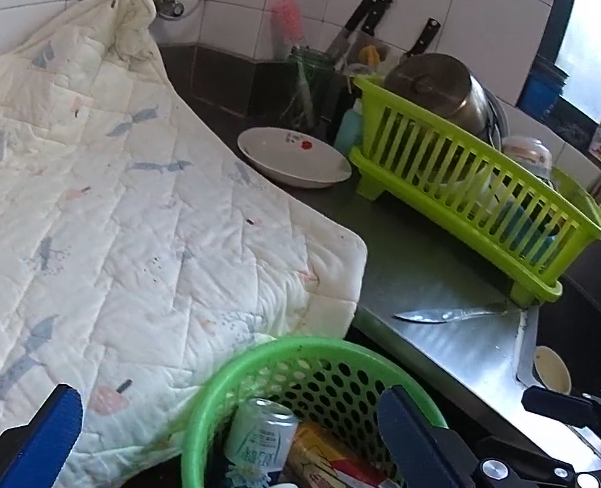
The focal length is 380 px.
Question: Check whether the distance from the camera to the point at (74, 270) is below 60 cm. (Y/N)
Answer: Y

Question: What's the depth to the point at (30, 417) (cm)? Digits only.
Answer: 19.7

Question: If I'm looking through this camera, how far away is the point at (147, 445) (cm)? Digits only.
Answer: 26.8

Question: How distant is the point at (524, 174) from the point at (147, 445) (cm)? Digits only.
Answer: 52.5

Question: dist the point at (143, 151) to the point at (30, 417) (cm)? Digits only.
Answer: 39.7

Question: Calculate the distance from the point at (31, 21) to the point at (359, 136). Use cm. Digits only.
Answer: 59.4

Question: Out of the point at (359, 136) and the point at (524, 174), which is closer in?
Answer: point at (524, 174)

Question: For this image, determine the depth of the point at (31, 21). Use cm. Digits only.
Answer: 42.1

